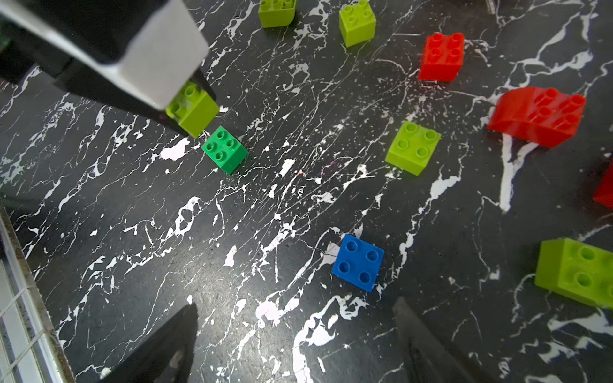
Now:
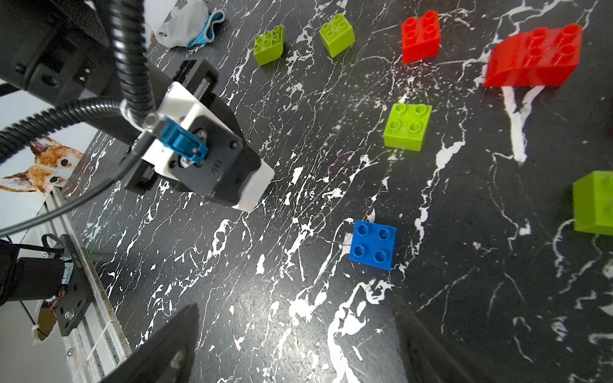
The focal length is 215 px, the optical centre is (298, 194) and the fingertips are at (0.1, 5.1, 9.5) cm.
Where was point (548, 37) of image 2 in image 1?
[556, 100]
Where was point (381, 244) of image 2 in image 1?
[368, 265]
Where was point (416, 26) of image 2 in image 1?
[441, 44]
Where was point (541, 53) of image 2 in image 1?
[549, 114]
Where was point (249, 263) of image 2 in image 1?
[218, 252]
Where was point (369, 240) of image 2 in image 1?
[357, 258]
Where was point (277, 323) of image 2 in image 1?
[241, 322]
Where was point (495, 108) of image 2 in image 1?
[493, 153]
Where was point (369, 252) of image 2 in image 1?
[355, 270]
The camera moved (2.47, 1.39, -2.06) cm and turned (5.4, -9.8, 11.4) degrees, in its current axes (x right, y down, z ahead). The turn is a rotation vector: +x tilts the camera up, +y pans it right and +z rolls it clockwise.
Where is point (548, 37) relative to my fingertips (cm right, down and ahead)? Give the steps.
In image 1: (556, 100)
Lens distortion: small
With the camera's turn undone = (556, 100) rotated by (-5.4, 9.8, -11.4) degrees = (620, 41)
Parallax in x = 620 - 548 = 72 px
Pixels from centre = 620 - 298 = 322 px
Depth = (focal length * move right - pixels from centre * move ahead) / parallax = (215 * 2.47 - 322 * (-2.06)) / 72 = (531.05 - (-663.32)) / 72 = 1194.37 / 72 = 16.6 cm
Right of the camera: about 19.4 cm
Down from the camera: about -11.3 cm
From the fingertips = (right, down, depth) - fingertips = (19.4, -11.3, 16.6) - (0.1, 5.1, 9.5) = (19.3, -16.4, 7.1) cm
Between the fingers? no
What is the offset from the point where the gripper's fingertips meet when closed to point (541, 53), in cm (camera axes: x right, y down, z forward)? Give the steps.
In image 1: (549, 114)
Lens distortion: small
With the camera's turn undone = (549, 114) rotated by (-5.4, 9.8, -11.4) degrees = (616, 59)
Parallax in x = 616 - 541 = 75 px
Pixels from centre = 616 - 298 = 318 px
Depth = (focal length * move right - pixels from centre * move ahead) / parallax = (215 * 2.47 - 318 * (-2.06)) / 75 = (531.05 - (-655.08)) / 75 = 1186.13 / 75 = 15.8 cm
Right of the camera: about 17.9 cm
Down from the camera: about -9.6 cm
From the fingertips = (right, down, depth) - fingertips = (17.9, -9.6, 15.8) - (0.1, 5.1, 9.5) = (17.8, -14.7, 6.3) cm
Between the fingers? no
